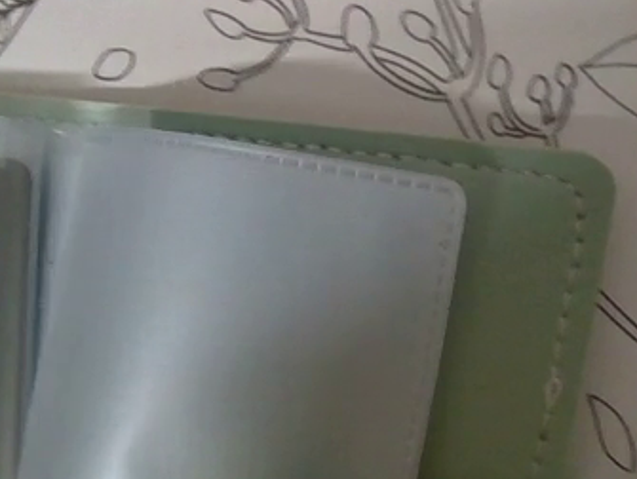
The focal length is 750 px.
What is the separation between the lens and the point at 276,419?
9.2 cm

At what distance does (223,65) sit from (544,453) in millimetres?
65

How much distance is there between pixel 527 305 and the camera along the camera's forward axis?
0.299ft

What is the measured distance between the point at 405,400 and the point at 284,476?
1.8 centimetres

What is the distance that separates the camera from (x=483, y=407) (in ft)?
0.301

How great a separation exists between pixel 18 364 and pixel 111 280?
0.80 inches

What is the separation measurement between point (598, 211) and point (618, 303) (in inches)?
0.45

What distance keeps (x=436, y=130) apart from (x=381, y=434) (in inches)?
1.52

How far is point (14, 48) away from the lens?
0.108 metres

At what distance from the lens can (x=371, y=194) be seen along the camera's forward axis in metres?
0.089

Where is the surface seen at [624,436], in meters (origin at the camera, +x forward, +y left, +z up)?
(0.092, -0.038, -0.024)

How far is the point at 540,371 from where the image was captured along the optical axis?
91mm

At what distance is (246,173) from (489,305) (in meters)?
0.034

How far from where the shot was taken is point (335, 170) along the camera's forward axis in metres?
0.091

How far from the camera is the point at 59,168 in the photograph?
0.328 feet

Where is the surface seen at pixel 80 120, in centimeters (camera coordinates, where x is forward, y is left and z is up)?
(10.6, 3.4, 1.7)

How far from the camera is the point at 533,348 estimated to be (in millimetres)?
91

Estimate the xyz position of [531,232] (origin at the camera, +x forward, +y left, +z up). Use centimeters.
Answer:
(9.1, -2.6, 0.1)
